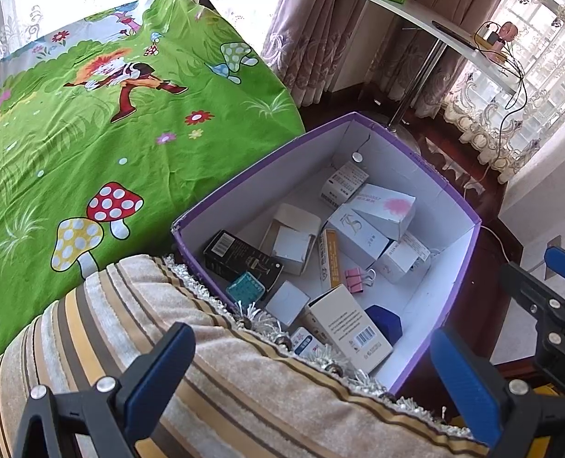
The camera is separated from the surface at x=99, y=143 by 28 centimetres.
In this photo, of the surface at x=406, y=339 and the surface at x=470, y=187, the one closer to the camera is the surface at x=406, y=339.
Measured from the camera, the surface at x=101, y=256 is 22 centimetres away.
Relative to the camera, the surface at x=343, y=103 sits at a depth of 145 centimetres.
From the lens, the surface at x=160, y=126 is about 31 centimetres away.
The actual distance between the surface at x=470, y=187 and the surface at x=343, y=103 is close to 87 centimetres.
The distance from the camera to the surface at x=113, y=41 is 42 centimetres.
